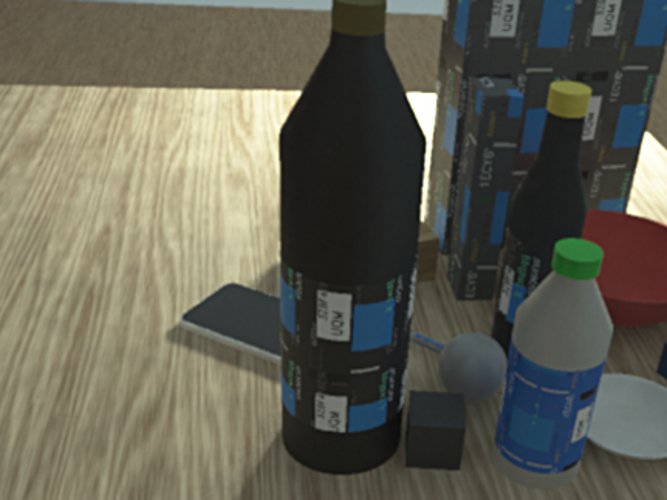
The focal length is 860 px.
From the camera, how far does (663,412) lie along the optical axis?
0.647 meters

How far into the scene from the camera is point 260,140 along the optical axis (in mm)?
1122

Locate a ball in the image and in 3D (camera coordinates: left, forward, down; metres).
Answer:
[472, 367], at (-0.104, 0.634, 0.088)

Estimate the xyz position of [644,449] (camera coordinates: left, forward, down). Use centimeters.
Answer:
(-23.2, 61.4, 14.9)

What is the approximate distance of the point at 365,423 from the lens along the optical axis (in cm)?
57.3

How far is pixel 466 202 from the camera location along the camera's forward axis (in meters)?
0.756

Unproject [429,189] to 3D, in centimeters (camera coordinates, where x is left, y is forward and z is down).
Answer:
(-10.0, 89.3, -6.2)

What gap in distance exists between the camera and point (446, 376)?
0.646 m

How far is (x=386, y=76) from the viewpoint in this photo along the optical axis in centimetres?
48.5

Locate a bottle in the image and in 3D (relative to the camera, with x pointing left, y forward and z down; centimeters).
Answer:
(554, 372), at (-14.1, 53.4, 7.8)

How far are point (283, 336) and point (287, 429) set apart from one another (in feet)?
0.252

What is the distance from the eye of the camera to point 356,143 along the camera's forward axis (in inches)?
18.89

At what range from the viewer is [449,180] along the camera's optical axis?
0.834m

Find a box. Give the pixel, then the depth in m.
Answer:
(547, 34), 0.784 m
